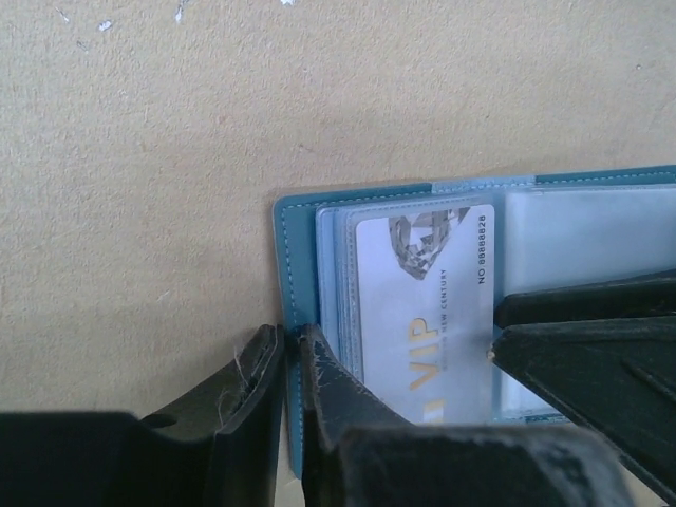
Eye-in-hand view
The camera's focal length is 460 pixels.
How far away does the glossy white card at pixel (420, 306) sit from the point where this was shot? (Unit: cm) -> 15.9 centimetres
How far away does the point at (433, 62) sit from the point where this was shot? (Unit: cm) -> 15.9 centimetres
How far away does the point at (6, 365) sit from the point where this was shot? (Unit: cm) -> 12.4 centimetres
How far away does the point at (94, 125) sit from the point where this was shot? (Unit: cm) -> 12.3 centimetres
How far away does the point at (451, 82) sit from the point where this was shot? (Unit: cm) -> 16.3 centimetres
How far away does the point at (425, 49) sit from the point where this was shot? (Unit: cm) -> 15.7 centimetres
